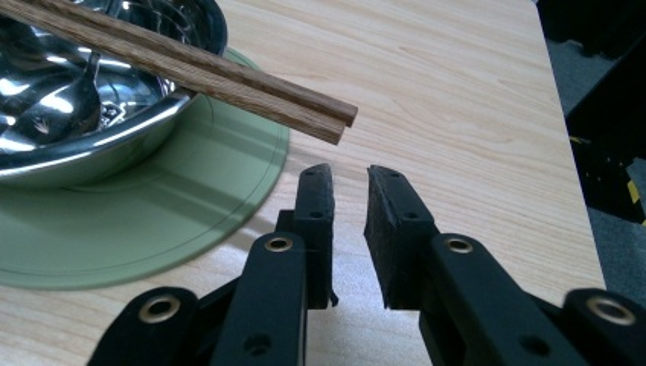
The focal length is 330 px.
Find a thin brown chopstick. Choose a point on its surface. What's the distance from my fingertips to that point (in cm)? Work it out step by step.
Where the fingertips would meet: at (348, 202), depth ≈ 11.2 cm
Thin brown chopstick: at (302, 109), depth ≈ 11.2 cm
Forward = object depth − fingertip depth = 11.2 − 11.2 = 0.0 cm
Right of the fingertips ≈ -1.6 cm
Down from the fingertips ≈ -3.2 cm
Straight-line distance = √(forward² + right² + down²) = √(0.0² + (-1.6)² + (-3.2)²) = 3.6 cm
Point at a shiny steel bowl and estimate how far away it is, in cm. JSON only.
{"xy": [142, 98], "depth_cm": 16.0}
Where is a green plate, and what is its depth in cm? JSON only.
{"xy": [93, 235], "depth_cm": 12.6}
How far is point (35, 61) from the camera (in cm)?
15.0
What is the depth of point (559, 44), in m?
1.694
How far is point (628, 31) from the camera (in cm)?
157.4
